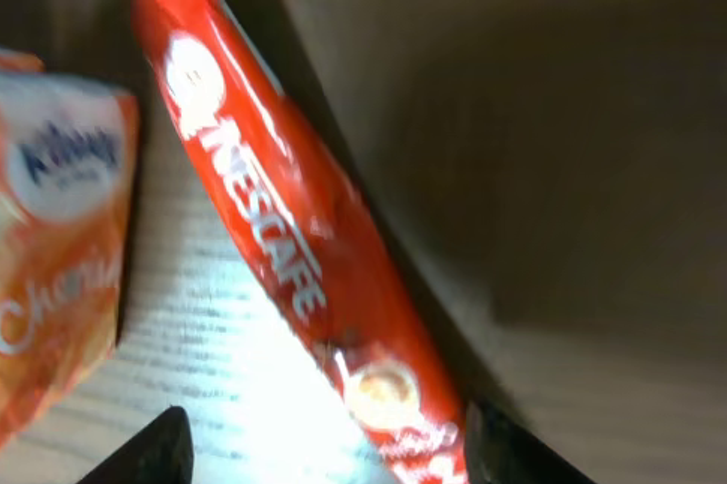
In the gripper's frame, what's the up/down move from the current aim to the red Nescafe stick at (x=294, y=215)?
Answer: 0.038m up
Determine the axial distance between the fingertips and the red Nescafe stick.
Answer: approx. 0.029m
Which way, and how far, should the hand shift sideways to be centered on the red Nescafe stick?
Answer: 0.005m to the left
